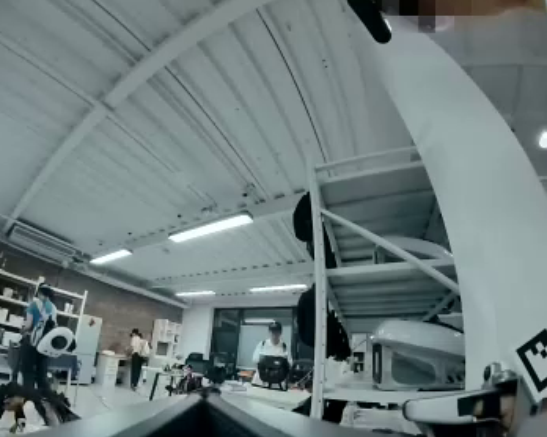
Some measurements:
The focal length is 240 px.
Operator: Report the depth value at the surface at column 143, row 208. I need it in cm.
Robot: The distance from the camera to the surface at column 143, row 208 is 294.0 centimetres.
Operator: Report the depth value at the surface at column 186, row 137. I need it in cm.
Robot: The distance from the camera to the surface at column 186, row 137 is 213.1 centimetres.
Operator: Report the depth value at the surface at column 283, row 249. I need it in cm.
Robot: The distance from the camera to the surface at column 283, row 249 is 408.2 centimetres.
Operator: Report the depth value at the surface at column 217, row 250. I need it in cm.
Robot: The distance from the camera to the surface at column 217, row 250 is 408.7 centimetres.
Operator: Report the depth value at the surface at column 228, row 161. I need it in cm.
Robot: The distance from the camera to the surface at column 228, row 161 is 244.3 centimetres.
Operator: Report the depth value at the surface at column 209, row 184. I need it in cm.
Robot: The distance from the camera to the surface at column 209, row 184 is 270.0 centimetres.
